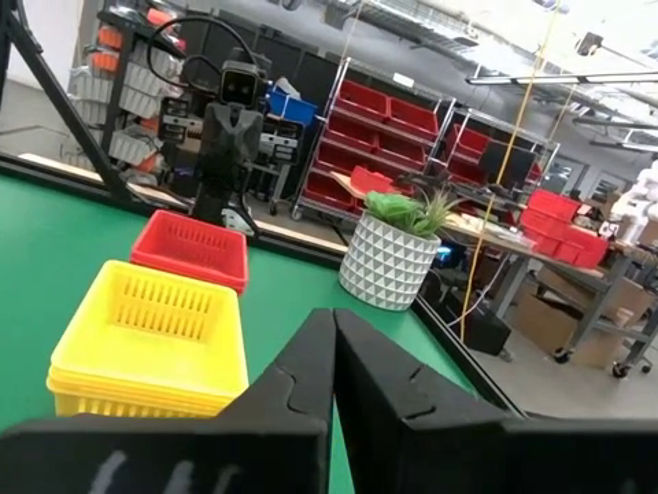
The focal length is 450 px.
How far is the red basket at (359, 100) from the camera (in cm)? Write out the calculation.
Actual size: about 45.6 cm
Edges: (340, 92), (388, 111)
Apparent size = sqrt((388 - 340)^2 + (111 - 92)^2) = 52 px
Depth = focal length * actual size / apparent size = 450 * 45.6 / 52 = 394.6 cm
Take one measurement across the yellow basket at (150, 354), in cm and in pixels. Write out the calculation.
Actual size: about 11.5 cm
Edges: (61, 337), (241, 340)
Apparent size = sqrt((241 - 61)^2 + (340 - 337)^2) = 180 px
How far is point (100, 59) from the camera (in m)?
2.29
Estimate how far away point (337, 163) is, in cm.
393.8
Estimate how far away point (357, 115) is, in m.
3.77
